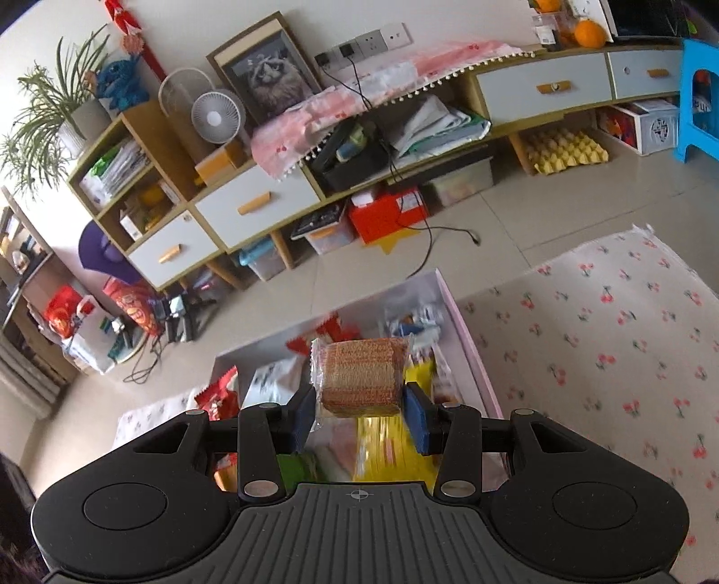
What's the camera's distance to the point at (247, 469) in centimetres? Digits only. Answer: 6.2
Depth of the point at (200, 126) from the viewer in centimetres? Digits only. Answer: 87.5
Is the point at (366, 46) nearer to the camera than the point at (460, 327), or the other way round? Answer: point at (460, 327)
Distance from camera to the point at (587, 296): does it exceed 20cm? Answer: yep
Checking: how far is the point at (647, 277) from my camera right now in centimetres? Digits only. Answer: 21.8
